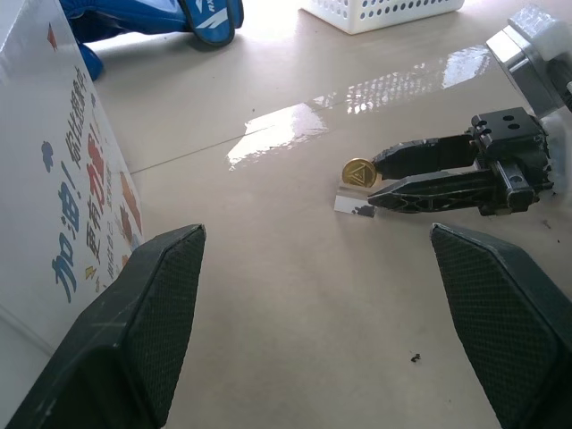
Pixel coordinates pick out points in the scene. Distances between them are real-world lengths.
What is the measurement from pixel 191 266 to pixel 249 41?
1.471ft

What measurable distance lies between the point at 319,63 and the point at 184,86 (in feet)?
0.54

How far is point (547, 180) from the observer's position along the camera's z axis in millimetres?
210

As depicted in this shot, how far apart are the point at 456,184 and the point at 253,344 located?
15.6 cm

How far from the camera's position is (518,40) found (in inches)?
7.95

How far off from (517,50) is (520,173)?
2.91 inches

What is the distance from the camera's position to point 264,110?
354 millimetres

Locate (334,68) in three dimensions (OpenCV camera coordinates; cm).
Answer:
(5.8, -17.7, 41.8)

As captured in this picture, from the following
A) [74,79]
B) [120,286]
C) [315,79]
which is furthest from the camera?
[315,79]

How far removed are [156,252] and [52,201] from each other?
0.175 feet

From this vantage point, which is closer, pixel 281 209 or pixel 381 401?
pixel 381 401

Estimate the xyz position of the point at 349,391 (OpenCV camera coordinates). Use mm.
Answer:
(31, 88, 171)

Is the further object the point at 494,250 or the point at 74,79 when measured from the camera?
the point at 74,79

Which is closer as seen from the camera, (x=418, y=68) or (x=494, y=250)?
(x=494, y=250)

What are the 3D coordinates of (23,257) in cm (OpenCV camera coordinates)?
(-6.2, 1.0, 8.1)

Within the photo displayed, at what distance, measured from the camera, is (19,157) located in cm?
9.2

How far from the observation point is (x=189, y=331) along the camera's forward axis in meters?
0.09

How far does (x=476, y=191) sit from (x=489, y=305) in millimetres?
165

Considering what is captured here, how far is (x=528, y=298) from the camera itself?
6.2cm

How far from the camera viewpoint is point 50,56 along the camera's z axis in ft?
0.44

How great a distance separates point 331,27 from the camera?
0.50 meters

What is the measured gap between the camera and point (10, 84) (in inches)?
3.80

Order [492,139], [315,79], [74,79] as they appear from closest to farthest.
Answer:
[74,79]
[492,139]
[315,79]
